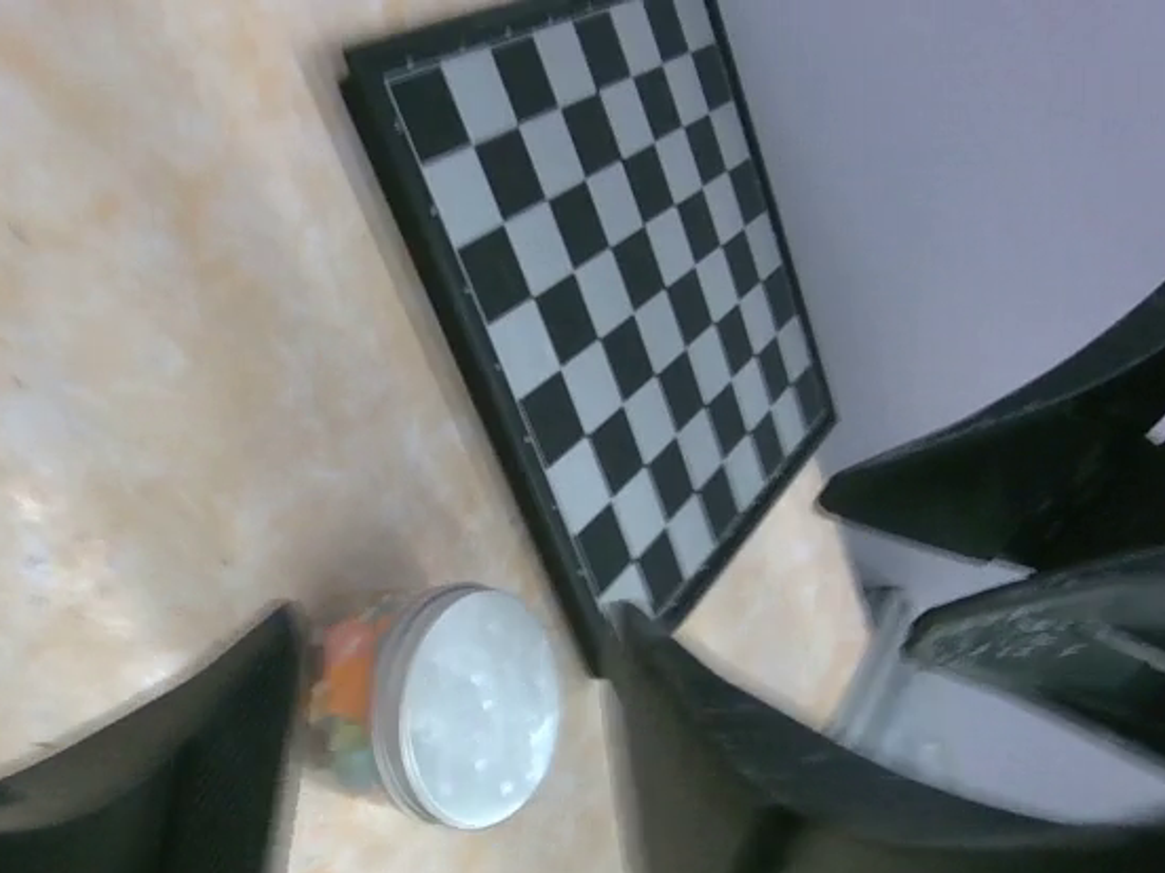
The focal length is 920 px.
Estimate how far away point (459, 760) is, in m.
0.31
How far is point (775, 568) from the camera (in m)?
0.62
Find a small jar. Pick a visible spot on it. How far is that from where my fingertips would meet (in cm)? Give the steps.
Where the fingertips would meet: at (456, 624), depth ≈ 14.9 cm
Small jar: at (431, 711), depth ≈ 29.9 cm
Forward = object depth - fingertip depth = 29.9 - 14.9 = 15.0 cm
Right of the fingertips ≈ -0.8 cm
Down from the fingertips ≈ 4.8 cm
Distance = sqrt(forward^2 + right^2 + down^2) = sqrt(15.0^2 + (-0.8)^2 + 4.8^2) = 15.8 cm
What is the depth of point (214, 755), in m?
0.10
